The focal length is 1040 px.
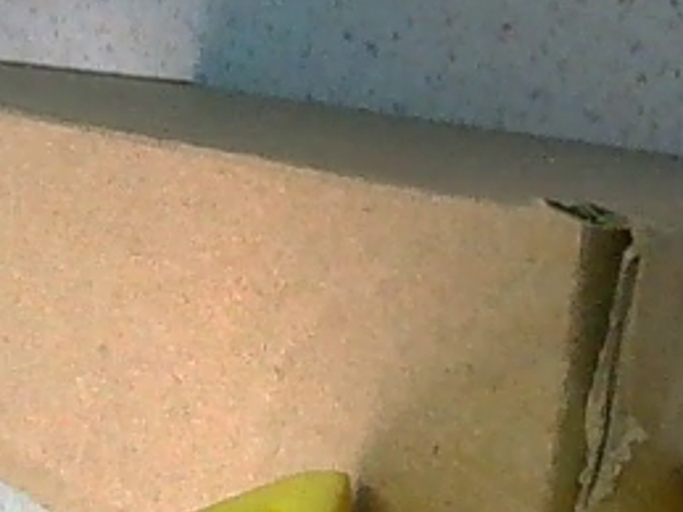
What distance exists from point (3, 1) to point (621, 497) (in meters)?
0.461

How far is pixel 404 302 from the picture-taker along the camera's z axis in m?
0.093

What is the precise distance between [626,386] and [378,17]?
0.249m

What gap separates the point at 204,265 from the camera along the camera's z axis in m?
0.116

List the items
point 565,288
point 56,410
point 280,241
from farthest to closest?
point 56,410
point 280,241
point 565,288

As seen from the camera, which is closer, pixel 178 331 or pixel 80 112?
pixel 178 331

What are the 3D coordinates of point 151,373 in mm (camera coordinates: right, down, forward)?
(-21, 13, 125)

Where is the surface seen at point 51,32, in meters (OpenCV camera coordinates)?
(-0.124, -0.097, 0.459)

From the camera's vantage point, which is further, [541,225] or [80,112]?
[80,112]

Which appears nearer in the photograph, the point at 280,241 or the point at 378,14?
the point at 280,241

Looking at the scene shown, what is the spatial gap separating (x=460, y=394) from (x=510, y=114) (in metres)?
0.201

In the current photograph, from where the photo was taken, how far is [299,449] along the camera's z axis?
106mm

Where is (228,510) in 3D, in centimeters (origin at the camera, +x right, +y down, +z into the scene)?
(-0.9, 2.0, 8.6)

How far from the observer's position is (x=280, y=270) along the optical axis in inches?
4.19

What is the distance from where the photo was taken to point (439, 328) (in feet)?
0.296

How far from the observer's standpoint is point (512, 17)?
0.279 meters

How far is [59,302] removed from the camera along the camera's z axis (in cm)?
13.9

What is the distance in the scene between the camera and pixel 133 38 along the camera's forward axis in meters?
0.414

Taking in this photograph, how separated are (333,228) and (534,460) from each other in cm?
3.0

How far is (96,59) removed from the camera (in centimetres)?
43.3

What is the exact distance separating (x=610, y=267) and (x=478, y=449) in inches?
0.76

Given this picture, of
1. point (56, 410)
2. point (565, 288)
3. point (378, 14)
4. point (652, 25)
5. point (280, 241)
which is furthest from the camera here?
point (378, 14)

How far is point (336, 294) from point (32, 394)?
6.2cm
